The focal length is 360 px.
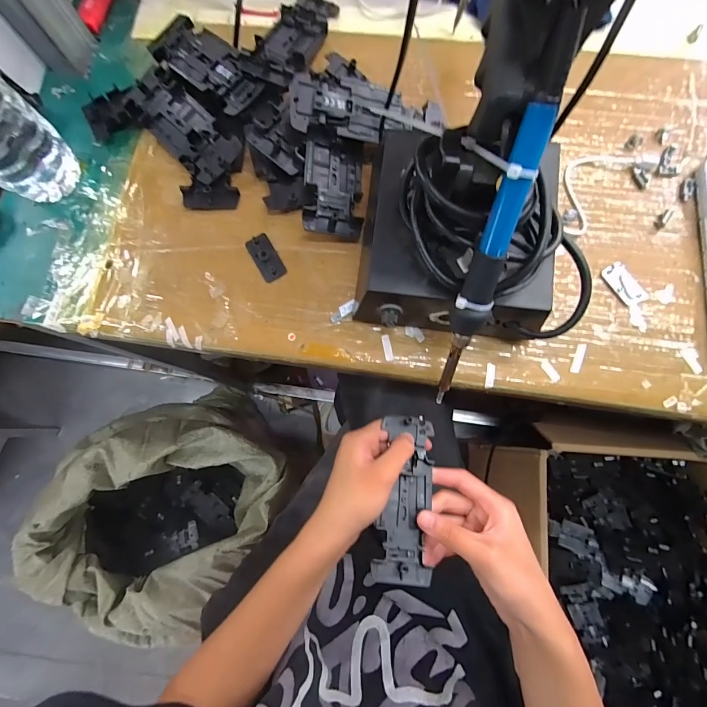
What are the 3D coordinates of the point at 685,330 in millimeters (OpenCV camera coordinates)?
(254, -18, 274)

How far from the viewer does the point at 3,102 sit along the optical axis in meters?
0.251

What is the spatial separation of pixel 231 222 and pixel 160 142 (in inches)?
4.03

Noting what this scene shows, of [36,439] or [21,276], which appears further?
[36,439]

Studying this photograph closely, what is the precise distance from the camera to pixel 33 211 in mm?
318

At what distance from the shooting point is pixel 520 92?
0.155 m

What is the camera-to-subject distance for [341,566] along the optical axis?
0.390 meters

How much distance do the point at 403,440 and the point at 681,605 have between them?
0.809 m

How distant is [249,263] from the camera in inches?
11.68

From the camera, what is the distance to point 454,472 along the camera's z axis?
30.7 cm

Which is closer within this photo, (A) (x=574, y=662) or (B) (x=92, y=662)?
(A) (x=574, y=662)

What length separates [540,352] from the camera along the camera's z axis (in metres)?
0.277

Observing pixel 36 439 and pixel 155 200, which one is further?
pixel 36 439

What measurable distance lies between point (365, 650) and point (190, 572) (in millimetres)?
311

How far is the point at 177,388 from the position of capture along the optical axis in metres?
1.100

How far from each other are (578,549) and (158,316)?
2.617 ft

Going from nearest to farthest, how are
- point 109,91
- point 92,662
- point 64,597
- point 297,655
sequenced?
point 297,655 < point 109,91 < point 64,597 < point 92,662

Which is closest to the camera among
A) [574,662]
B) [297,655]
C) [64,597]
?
[574,662]

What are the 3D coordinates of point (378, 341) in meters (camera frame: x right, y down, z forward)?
(0.020, -0.009, 0.284)

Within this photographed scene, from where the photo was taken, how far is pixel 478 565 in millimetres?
261

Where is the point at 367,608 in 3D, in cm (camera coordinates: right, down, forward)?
(1.4, 26.2, 36.7)

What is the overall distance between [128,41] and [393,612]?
629 mm

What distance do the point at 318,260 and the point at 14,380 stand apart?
1.441m
